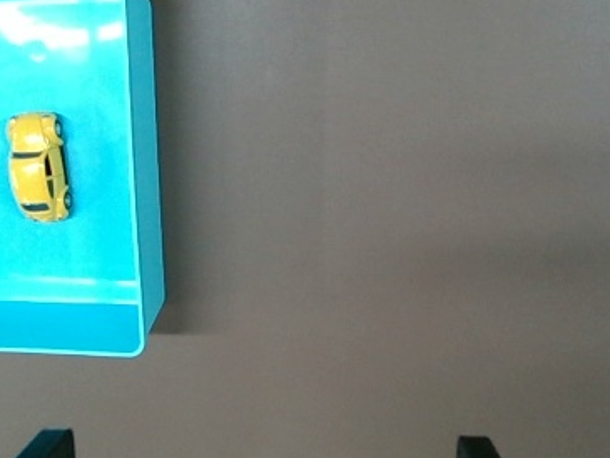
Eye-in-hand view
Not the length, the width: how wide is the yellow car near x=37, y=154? About 4.9 cm.
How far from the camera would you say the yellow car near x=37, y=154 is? About 60.0 cm.
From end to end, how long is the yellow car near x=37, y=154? About 10.4 cm.
